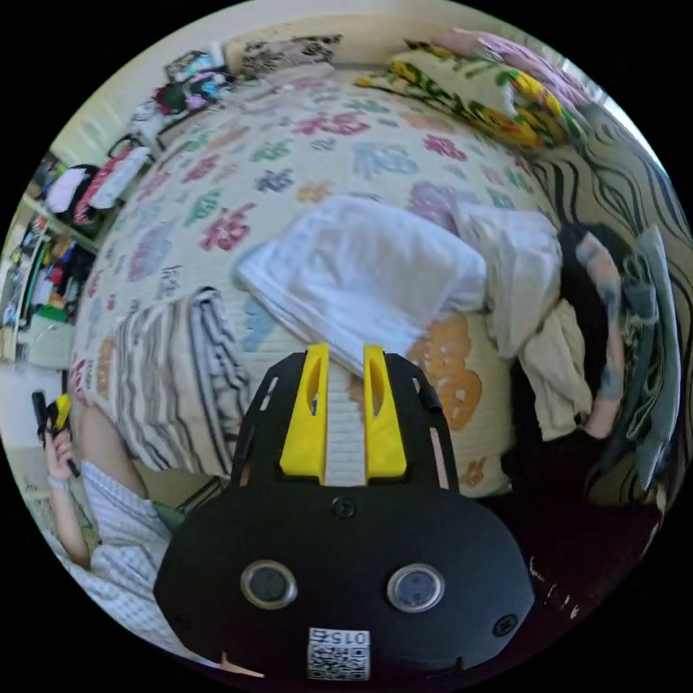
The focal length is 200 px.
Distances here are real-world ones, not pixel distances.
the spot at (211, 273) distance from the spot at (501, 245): 427 mm
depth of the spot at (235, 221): 285 mm
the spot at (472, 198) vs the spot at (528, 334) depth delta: 90 mm
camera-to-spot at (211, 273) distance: 272 mm
